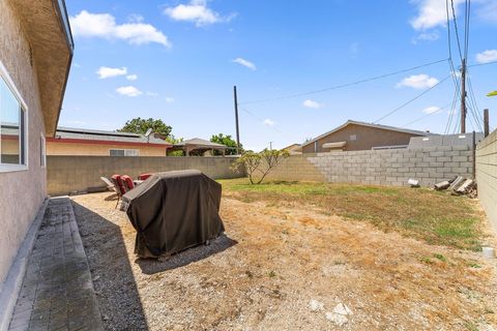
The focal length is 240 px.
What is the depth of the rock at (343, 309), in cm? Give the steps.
Endpoints: (333, 308), (352, 313)
True size ~ 18.7 cm
Size in pixels = sqrt((352 - 333)**2 + (313 - 308)**2) = 20 px
Depth = focal length * true size / size in pixels = 240 * 18.7 / 20 = 224.4 cm
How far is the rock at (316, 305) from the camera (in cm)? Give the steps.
Endpoints: (309, 305), (323, 305)
True size ~ 14.5 cm
Size in pixels = 323 - 309 = 14 px
Depth = focal length * true size / size in pixels = 240 * 14.5 / 14 = 248.6 cm
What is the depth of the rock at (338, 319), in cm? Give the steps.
Endpoints: (325, 315), (348, 321)
True size ~ 21.3 cm
Size in pixels = sqrt((348 - 325)**2 + (321 - 315)**2) = 24 px
Depth = focal length * true size / size in pixels = 240 * 21.3 / 24 = 213.0 cm
